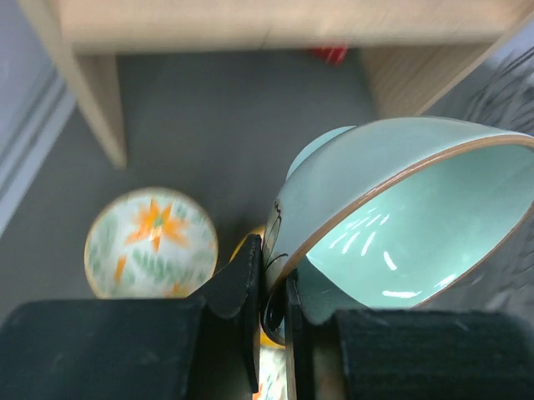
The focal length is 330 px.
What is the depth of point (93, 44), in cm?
20.9
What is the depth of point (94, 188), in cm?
38.2
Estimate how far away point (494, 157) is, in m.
0.128
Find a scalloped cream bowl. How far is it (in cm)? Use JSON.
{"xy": [151, 243], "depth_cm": 35.7}
